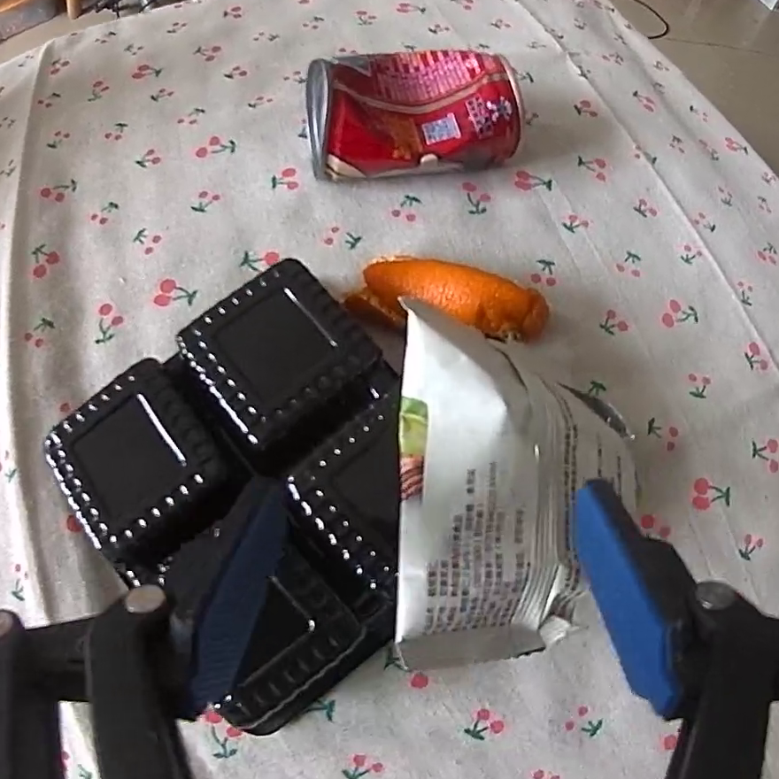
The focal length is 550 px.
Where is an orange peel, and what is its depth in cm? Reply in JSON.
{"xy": [459, 298], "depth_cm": 17.3}
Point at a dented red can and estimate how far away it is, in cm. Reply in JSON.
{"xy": [415, 117], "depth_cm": 20.2}
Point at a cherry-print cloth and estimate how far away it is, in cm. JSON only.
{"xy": [628, 64], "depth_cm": 28.8}
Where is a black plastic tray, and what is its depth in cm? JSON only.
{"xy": [238, 453], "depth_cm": 14.1}
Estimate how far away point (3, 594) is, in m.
0.130
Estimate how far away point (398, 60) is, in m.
0.212
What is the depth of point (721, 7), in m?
1.038
